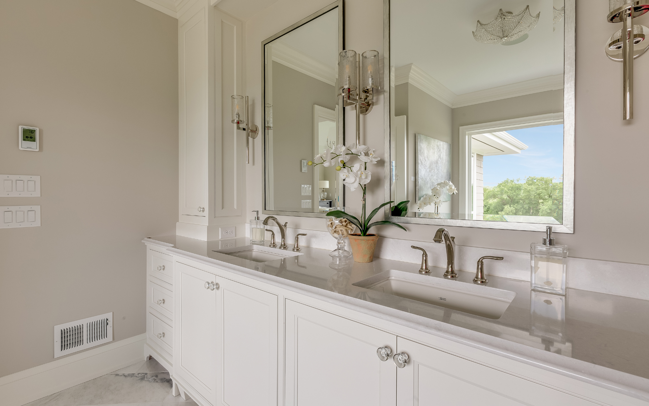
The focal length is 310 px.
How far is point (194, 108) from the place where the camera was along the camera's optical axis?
7.52 ft

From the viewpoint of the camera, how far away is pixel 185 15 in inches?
93.2

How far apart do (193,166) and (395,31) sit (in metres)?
1.64

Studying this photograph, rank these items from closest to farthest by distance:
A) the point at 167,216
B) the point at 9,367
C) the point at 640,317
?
the point at 640,317
the point at 9,367
the point at 167,216

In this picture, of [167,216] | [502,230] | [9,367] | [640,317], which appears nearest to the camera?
[640,317]

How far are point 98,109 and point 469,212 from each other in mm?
2345

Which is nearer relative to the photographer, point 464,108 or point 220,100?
point 464,108

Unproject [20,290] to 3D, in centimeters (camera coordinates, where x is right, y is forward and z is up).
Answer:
(-177, 179, -51)

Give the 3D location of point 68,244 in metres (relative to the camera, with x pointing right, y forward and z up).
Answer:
(-1.61, 1.95, -0.26)

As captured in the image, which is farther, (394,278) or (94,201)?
(94,201)

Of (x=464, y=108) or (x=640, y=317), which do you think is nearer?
(x=640, y=317)

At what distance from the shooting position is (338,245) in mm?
1494

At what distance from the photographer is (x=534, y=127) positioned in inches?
44.0

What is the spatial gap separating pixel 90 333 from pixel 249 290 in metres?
1.49

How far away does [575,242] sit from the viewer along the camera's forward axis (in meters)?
1.05

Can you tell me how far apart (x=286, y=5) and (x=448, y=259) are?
1.91 meters

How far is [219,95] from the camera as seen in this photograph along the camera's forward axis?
7.32 feet

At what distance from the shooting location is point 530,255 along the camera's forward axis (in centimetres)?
104

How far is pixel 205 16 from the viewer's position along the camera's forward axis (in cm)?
216

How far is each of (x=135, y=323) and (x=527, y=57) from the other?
2.76 metres

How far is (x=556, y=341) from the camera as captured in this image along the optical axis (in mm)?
656

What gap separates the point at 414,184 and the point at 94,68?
219cm

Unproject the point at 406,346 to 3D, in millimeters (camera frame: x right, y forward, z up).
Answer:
(223, 837, -389)
